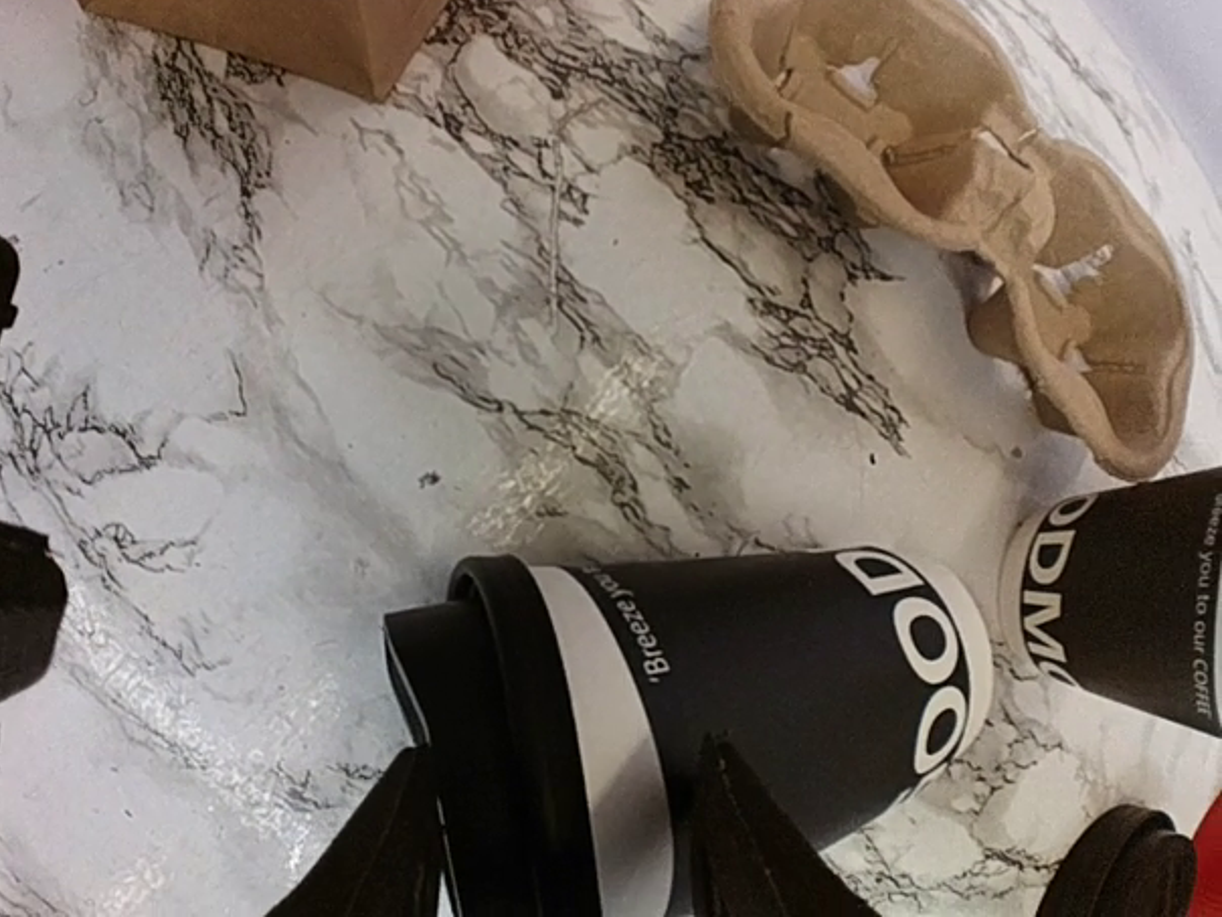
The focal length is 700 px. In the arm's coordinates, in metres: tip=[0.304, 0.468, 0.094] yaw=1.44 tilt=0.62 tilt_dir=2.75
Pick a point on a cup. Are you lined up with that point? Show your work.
Cup: at (563, 693)
Going straight down, the gripper lands at: (565, 778)
Gap right in the picture: about -0.001 m
Gap up in the picture: about 0.013 m
Picture right, in the arm's axes = (cos(yaw), sin(yaw)) = (cos(1.44), sin(1.44)) = (0.130, 0.991)
Picture up, in the arm's axes = (-sin(yaw), cos(yaw)) = (-0.991, 0.130)
Move = gap right * picture right + gap up * picture up = -0.001 * (0.130, 0.991) + 0.013 * (-0.991, 0.130) = (-0.013, 0.001) m
New position = tip + move = (0.304, 0.468) + (-0.013, 0.001) = (0.291, 0.469) m
Length of the move = sqrt((-0.013)^2 + 0.001^2) = 0.013 m
Lined up (within 0.02 m)? 0.013 < 0.02, so yes
